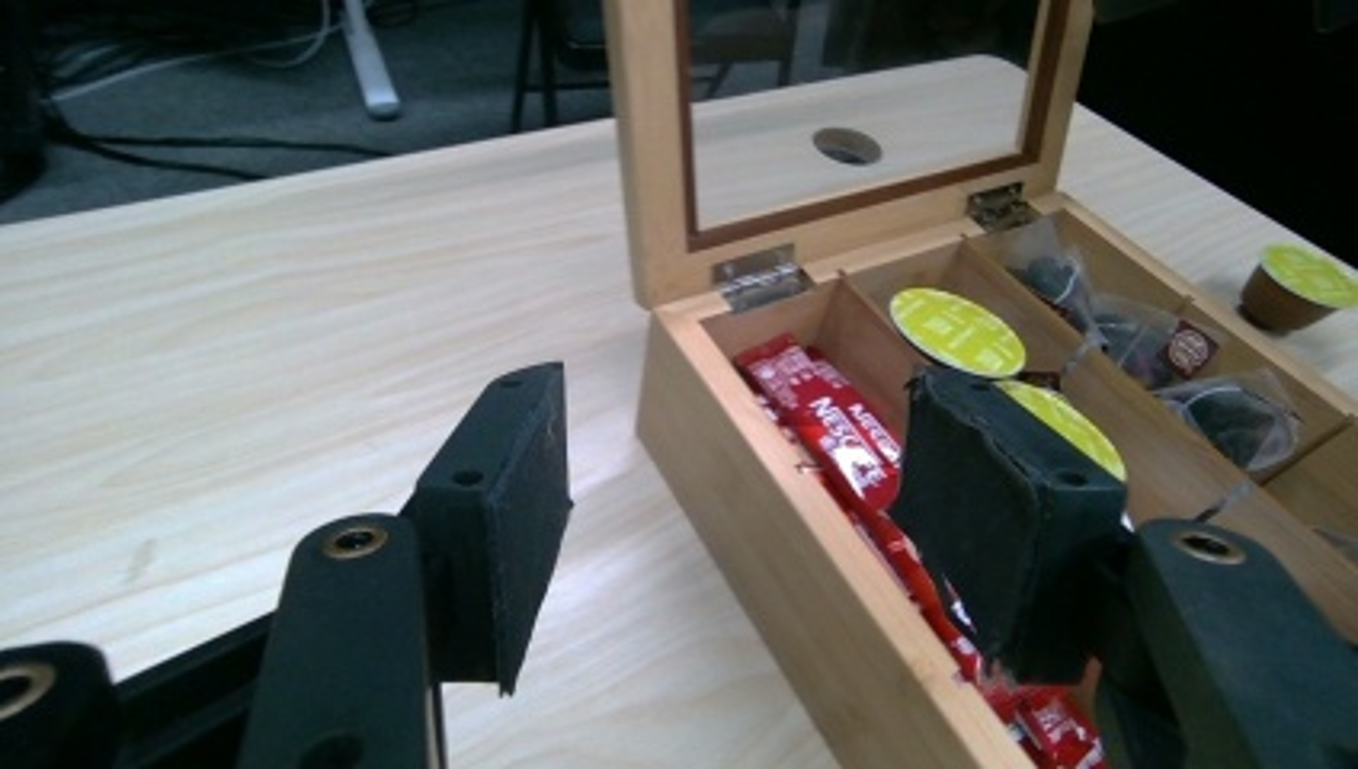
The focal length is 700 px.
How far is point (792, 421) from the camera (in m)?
0.25
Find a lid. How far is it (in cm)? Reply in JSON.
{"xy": [811, 139], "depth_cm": 26.5}
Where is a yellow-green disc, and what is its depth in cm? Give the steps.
Pixel: (949, 328)
Opposite edges: (891, 300), (1023, 366)
Apparent span = sqrt((1023 - 891)^2 + (366 - 300)^2) = 148 px
Physical span: about 5.3 cm
Depth = focal length * physical span / apparent span = 700 * 5.3 / 148 = 25.1 cm
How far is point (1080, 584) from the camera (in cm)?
7.4
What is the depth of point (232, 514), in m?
0.26
